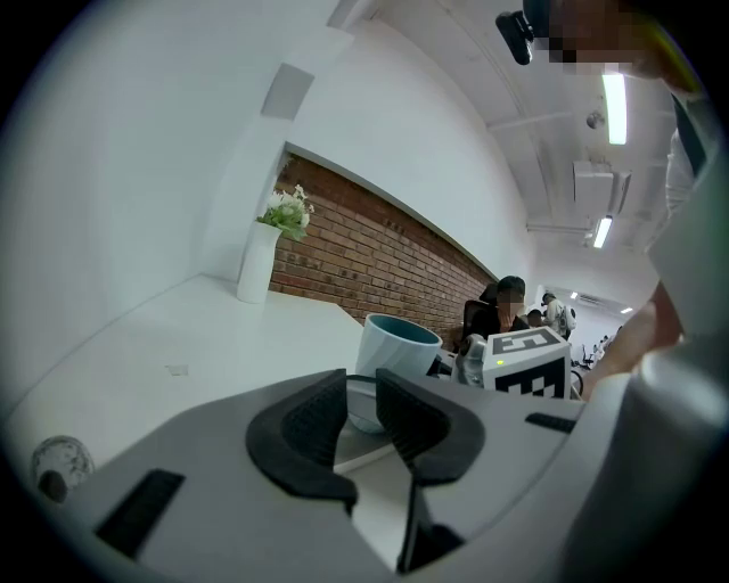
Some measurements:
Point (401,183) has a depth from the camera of 88.6 cm.
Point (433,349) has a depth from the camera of 13.8 cm.
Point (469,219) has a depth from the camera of 128.2 cm.
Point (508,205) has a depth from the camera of 171.2 cm.
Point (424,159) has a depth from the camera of 92.1 cm.
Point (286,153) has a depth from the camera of 64.9 cm.
